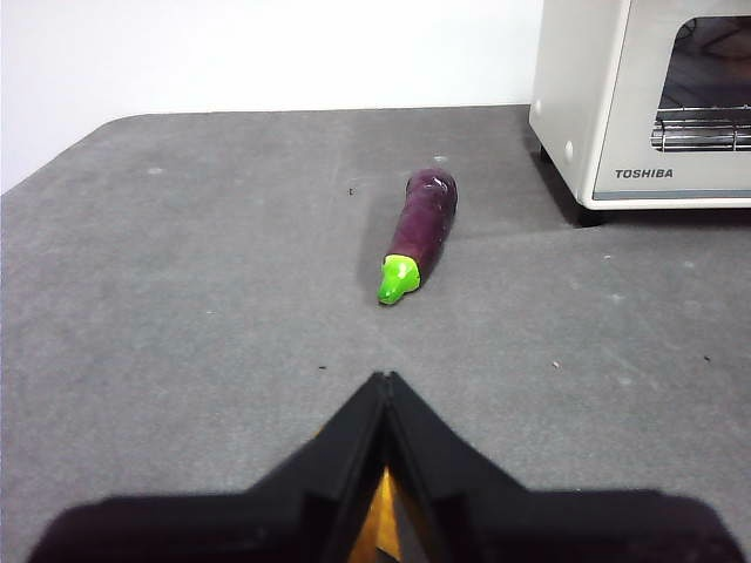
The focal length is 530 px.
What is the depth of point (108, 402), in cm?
29.3
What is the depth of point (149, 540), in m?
0.052
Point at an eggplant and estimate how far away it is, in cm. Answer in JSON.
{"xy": [428, 211], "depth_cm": 40.1}
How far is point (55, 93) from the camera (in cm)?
73.6
